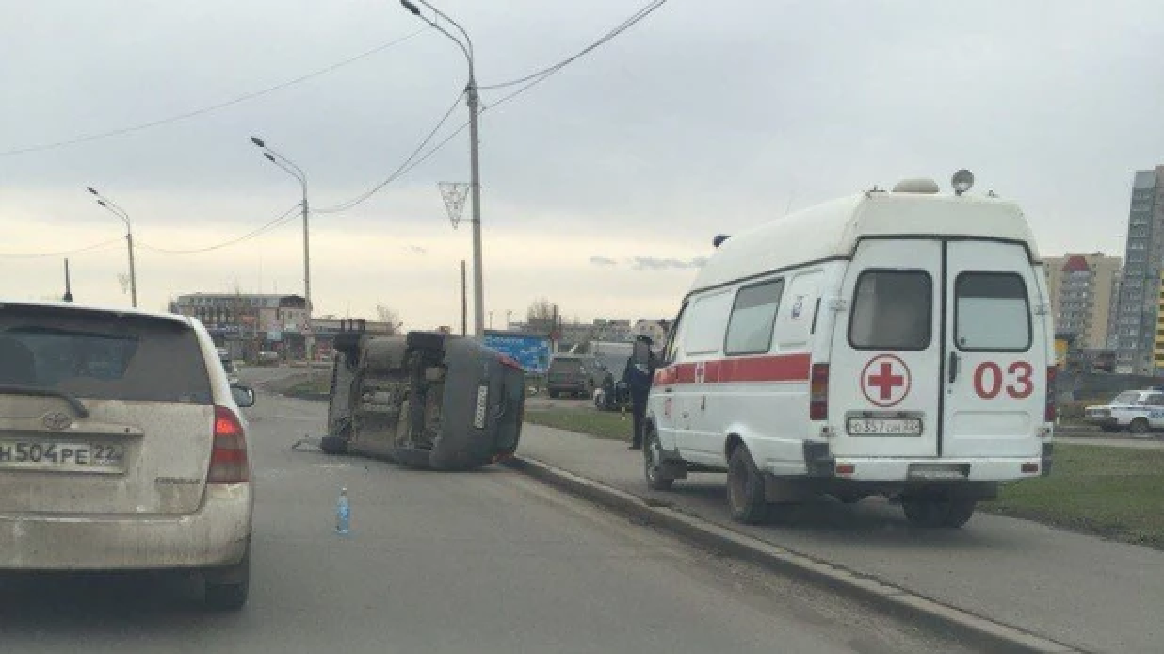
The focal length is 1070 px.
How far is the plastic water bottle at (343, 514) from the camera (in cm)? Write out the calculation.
Opposite edges: (345, 487), (341, 535)
Actual size ≈ 39.9 cm
Size in pixels = √((345 - 341)² + (535 - 487)²) = 48 px
Depth = focal length · actual size / size in pixels = 1070 · 39.9 / 48 = 889.4 cm
